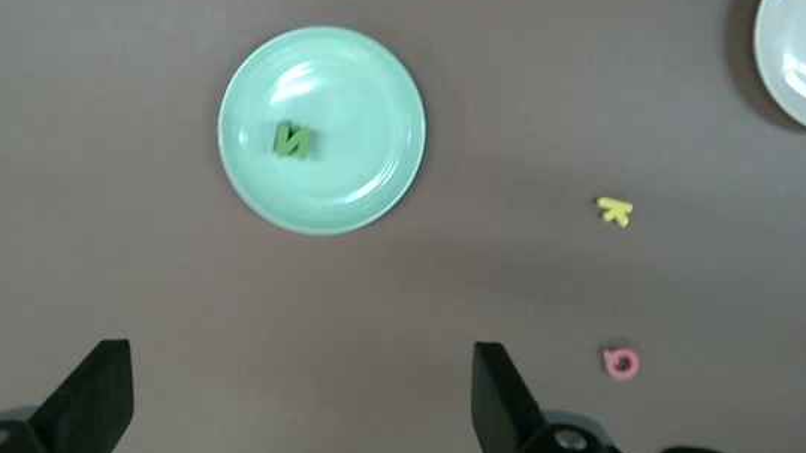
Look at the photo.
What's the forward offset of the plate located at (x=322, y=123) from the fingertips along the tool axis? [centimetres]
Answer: 42 cm.
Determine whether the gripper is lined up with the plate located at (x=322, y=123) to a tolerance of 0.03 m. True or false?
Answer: False.
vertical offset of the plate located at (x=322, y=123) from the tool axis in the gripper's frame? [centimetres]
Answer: Up: 6 cm.
